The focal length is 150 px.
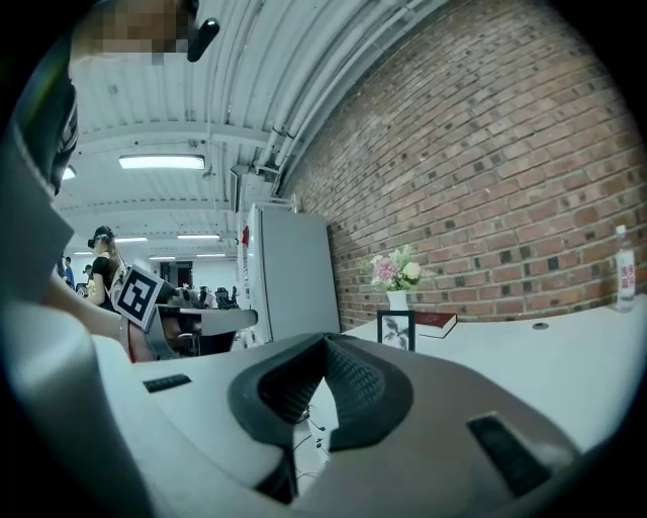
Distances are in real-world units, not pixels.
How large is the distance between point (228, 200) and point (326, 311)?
3.31 meters

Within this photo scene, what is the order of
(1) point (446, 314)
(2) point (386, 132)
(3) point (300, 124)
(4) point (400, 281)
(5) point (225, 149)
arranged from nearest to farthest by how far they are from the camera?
1. (4) point (400, 281)
2. (1) point (446, 314)
3. (2) point (386, 132)
4. (3) point (300, 124)
5. (5) point (225, 149)

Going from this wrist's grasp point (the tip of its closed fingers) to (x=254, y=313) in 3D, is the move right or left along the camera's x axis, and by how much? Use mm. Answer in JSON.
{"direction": "left", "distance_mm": 87}

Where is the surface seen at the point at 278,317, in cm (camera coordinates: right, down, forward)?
(-26.8, 37.3, 84.7)

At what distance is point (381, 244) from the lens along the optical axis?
0.83 m

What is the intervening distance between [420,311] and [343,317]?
0.63 m

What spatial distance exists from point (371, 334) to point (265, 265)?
0.68 m

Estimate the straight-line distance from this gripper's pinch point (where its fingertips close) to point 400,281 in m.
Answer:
0.35

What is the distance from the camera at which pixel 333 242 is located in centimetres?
123.3

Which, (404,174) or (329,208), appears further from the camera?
(329,208)

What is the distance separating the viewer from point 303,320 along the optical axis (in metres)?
0.93

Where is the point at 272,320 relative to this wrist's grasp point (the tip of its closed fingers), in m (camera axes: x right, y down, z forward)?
(-0.292, 0.331, 0.718)

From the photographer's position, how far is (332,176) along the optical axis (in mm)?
1204

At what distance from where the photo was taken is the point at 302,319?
925 millimetres

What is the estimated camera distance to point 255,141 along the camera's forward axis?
1538 millimetres

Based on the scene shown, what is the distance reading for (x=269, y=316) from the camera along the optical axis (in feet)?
2.69

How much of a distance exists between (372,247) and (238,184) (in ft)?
7.67

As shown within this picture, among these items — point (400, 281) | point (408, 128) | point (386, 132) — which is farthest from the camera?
point (386, 132)

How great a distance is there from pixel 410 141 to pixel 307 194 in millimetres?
1163

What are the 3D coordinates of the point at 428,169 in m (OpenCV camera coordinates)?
(0.485, -0.395, 0.570)

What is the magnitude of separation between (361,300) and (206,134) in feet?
7.70

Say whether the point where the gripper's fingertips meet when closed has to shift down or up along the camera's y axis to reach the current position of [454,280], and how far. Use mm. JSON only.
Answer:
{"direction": "down", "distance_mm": 55}

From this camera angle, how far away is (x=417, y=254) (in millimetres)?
658

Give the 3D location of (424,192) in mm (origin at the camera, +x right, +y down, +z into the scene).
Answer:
(469, -288, 605)

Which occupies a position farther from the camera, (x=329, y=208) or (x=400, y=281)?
(x=329, y=208)

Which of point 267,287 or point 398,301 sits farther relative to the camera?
point 267,287

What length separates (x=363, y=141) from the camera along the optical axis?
0.89 m
